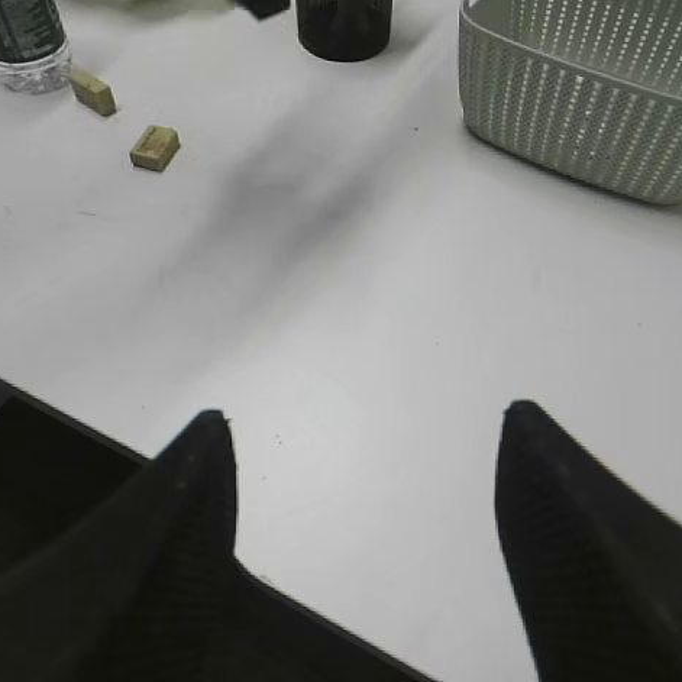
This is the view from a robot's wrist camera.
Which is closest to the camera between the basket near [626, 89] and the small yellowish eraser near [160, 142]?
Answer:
basket
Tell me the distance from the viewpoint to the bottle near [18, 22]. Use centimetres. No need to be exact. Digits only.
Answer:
49
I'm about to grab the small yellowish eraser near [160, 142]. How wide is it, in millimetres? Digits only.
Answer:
25
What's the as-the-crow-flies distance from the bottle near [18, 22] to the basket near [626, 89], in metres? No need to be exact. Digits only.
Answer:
0.40
